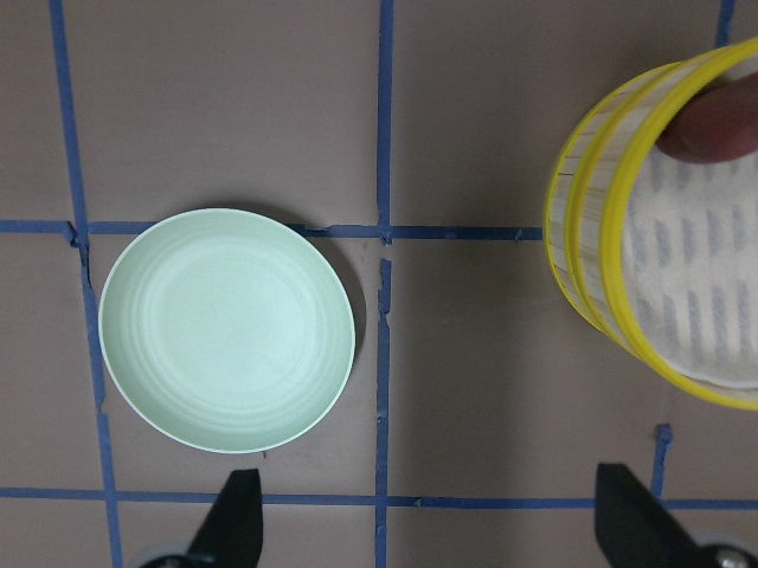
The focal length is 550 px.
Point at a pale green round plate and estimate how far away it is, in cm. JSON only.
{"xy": [227, 330], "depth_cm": 45.7}
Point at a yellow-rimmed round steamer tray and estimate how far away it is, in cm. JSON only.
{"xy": [601, 159], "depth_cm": 34.7}
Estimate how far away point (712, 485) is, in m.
0.485
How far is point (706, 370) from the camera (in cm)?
36.0
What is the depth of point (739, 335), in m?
0.364
